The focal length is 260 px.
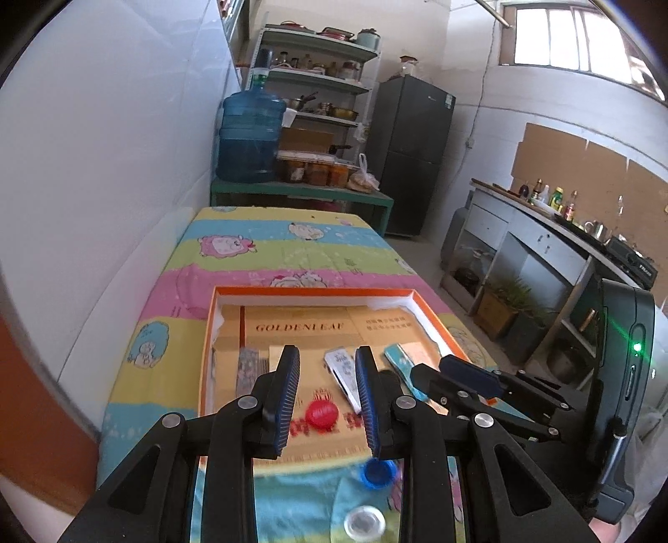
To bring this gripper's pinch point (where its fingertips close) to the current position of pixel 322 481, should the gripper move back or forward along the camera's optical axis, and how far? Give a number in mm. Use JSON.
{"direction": "forward", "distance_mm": 38}

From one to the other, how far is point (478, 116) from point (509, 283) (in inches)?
61.18

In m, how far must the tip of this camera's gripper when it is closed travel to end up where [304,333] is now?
0.186

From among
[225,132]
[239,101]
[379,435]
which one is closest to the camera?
[379,435]

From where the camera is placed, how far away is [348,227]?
0.694 m

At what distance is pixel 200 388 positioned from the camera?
0.186 m

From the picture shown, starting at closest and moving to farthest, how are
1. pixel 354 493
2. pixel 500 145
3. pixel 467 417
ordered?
pixel 467 417 < pixel 354 493 < pixel 500 145

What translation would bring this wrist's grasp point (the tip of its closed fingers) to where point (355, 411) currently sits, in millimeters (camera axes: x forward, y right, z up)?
(98, 26, -87)

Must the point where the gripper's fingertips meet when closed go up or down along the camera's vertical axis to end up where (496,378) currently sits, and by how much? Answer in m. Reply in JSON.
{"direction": "down", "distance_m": 0.031}

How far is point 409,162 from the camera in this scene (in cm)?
192.8

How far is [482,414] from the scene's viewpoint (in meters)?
0.066

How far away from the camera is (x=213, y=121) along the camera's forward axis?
0.703m

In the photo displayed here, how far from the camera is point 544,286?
3.675 ft

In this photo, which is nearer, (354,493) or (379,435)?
(379,435)

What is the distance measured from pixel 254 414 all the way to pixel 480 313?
1518mm

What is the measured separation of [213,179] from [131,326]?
862mm

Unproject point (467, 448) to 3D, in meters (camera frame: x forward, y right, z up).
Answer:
(0.060, 0.044, -0.051)

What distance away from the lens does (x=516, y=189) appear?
4.647 ft

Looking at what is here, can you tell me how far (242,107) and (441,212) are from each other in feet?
6.614

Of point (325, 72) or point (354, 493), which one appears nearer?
point (354, 493)

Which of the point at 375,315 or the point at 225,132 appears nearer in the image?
the point at 375,315

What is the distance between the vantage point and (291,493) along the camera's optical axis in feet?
0.506

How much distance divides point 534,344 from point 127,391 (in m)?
1.450

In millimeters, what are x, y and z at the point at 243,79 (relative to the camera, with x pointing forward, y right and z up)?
(1467, -677, 1633)

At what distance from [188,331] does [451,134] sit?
261.9 cm

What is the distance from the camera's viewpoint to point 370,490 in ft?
0.540

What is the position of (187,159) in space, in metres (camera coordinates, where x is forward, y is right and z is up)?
(0.483, -0.331, 0.296)
